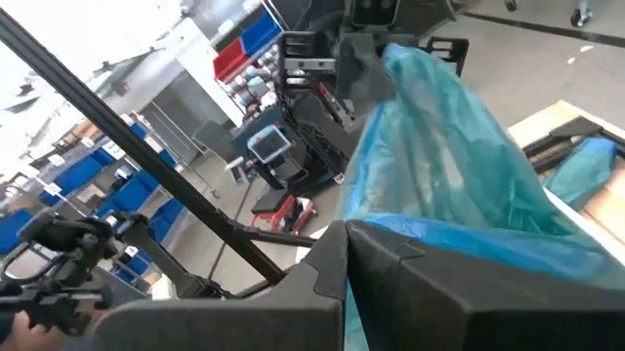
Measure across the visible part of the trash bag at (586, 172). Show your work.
Physical span ≈ 7.1 cm
Endpoints: (569, 155), (601, 186)
Span in pixels = √((601 − 569)² + (186 − 155)²) = 45 px
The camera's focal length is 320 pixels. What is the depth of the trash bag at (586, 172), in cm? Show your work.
Distance = focal length × physical span ÷ span in pixels = 320 × 7.1 ÷ 45 = 50.5 cm
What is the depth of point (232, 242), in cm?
73.1
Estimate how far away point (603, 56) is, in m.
1.941
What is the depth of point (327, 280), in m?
0.066
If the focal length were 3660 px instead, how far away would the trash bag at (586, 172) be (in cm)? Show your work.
Distance = focal length × physical span ÷ span in pixels = 3660 × 7.1 ÷ 45 = 577.5 cm
